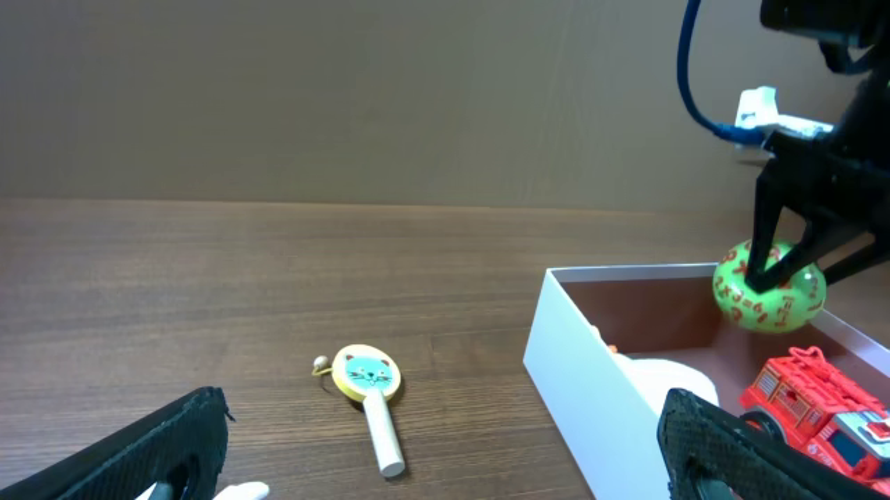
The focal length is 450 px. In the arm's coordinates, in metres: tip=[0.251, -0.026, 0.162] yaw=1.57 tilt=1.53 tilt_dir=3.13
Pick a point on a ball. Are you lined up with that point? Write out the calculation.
Ball: pixel (773, 311)
Spot straight below the gripper: below the picture
Gap right in the picture: about 0.241 m
Gap up in the picture: about 0.186 m
Picture right, in the arm's axes = (cos(yaw), sin(yaw)) = (cos(1.57), sin(1.57)) = (0.001, 1.000)
Picture up, in the arm's axes = (-sin(yaw), cos(yaw)) = (-1.000, 0.001)
Move = gap right * picture right + gap up * picture up = 0.241 * (0.001, 1.000) + 0.186 * (-1.000, 0.001) = (-0.186, 0.241) m
Goal = tip + move = (0.251, -0.026) + (-0.186, 0.241) = (0.065, 0.215) m
Distance to move = sqrt((-0.186)^2 + 0.241^2) = 0.304 m
Lined up (within 0.02 m)? 0.304 >= 0.02, so no
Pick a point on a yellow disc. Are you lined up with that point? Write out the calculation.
Yellow disc: pixel (366, 370)
Spot straight below the gripper: below the picture
Gap right in the picture: about -0.039 m
Gap up in the picture: about 0.176 m
Picture right, in the arm's axes = (cos(yaw), sin(yaw)) = (cos(1.57), sin(1.57)) = (0.001, 1.000)
Picture up, in the arm's axes = (-sin(yaw), cos(yaw)) = (-1.000, 0.001)
Move = gap right * picture right + gap up * picture up = -0.039 * (0.001, 1.000) + 0.176 * (-1.000, 0.001) = (-0.176, -0.039) m
Goal = tip + move = (0.251, -0.026) + (-0.176, -0.039) = (0.075, -0.065) m
Distance to move = sqrt((-0.176)^2 + (-0.039)^2) = 0.180 m
Lined up (within 0.02 m)? 0.180 >= 0.02, so no
